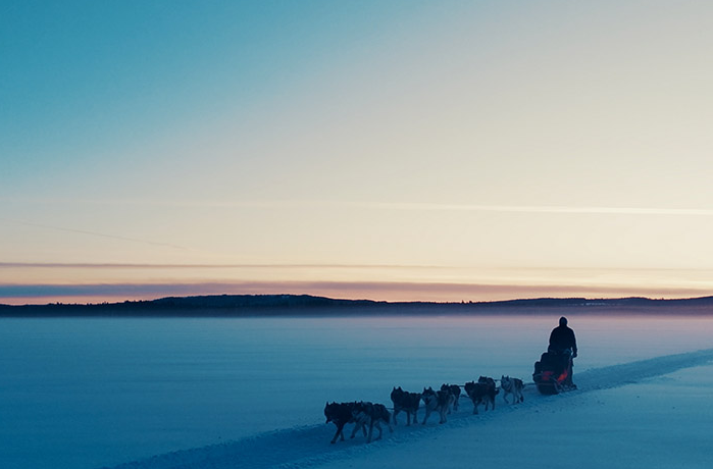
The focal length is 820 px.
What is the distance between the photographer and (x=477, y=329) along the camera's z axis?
4981 centimetres

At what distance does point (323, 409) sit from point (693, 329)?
42.6 meters

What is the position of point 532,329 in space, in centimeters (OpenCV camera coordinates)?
(1070, 580, 4902)

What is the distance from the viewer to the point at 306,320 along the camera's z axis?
79.4 meters

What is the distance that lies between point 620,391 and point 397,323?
54.0 meters

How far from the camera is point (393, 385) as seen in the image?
614 inches

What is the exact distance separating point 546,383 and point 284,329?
36864 millimetres

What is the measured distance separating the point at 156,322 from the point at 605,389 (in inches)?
2443

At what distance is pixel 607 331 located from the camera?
47.2m

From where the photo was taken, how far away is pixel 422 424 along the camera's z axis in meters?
11.4

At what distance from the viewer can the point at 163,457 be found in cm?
865

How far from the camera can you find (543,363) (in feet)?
49.6

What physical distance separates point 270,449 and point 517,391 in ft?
19.5

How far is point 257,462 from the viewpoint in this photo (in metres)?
8.49

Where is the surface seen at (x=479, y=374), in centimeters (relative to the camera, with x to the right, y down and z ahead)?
(283, 322, 1859)

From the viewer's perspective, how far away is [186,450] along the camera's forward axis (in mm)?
9046

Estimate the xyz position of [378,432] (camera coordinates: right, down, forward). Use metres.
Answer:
(0.29, 2.55, 10.49)
